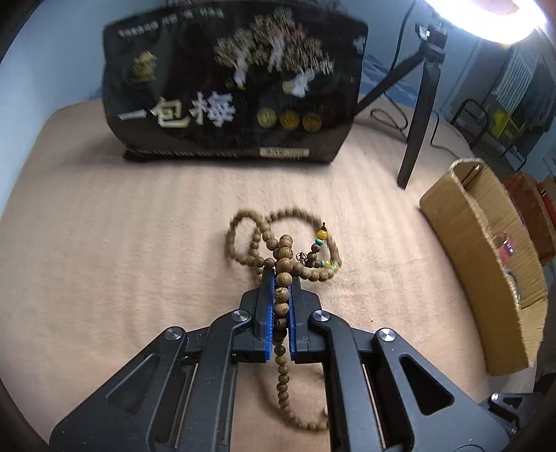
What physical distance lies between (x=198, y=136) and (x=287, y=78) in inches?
3.72

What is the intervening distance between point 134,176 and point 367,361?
0.23 meters

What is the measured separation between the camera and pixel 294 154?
0.20m

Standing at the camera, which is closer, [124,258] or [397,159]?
[124,258]

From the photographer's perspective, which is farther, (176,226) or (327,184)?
(327,184)

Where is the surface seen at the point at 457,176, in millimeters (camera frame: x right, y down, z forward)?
(231, -55, 200)

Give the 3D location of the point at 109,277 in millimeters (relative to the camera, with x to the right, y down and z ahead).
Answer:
(-131, 45, 124)

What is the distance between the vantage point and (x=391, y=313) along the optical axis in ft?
0.47

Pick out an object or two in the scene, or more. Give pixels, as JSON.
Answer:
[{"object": "wooden bead necklace", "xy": [283, 243]}]

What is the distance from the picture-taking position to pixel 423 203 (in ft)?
0.66

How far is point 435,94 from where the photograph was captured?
16.1 cm

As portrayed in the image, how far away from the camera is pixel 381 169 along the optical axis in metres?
0.23

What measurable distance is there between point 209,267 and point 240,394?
0.302ft

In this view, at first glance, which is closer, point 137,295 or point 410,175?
point 137,295

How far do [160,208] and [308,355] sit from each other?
0.16 metres

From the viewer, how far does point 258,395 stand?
10.3 cm

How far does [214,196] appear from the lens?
178mm

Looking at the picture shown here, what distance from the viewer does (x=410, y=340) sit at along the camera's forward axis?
0.13m
